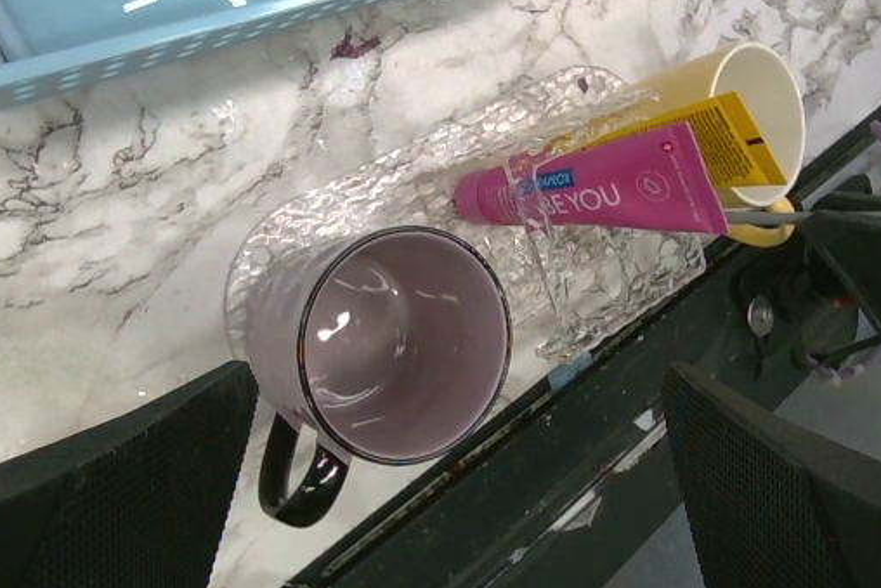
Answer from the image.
If the purple mug at 380,346 slid straight toward the gripper, which way would it move across this image, right or left? Format: JSON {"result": "right"}
If the column index for the pink tube at 642,181 were accidentally copied from the purple mug at 380,346, would it be too large or too small, with columns numbered left to right? Format: JSON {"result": "too small"}
If a banner gradually covered the image from the bottom up, which of the pink tube at 642,181 or the purple mug at 380,346 would be hidden first? Format: JSON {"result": "the purple mug"}
Would a small leftward step of the gripper, as seen by the wrist camera, shrink its side-to-side gap to the pink tube at 642,181? Format: JSON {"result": "no"}
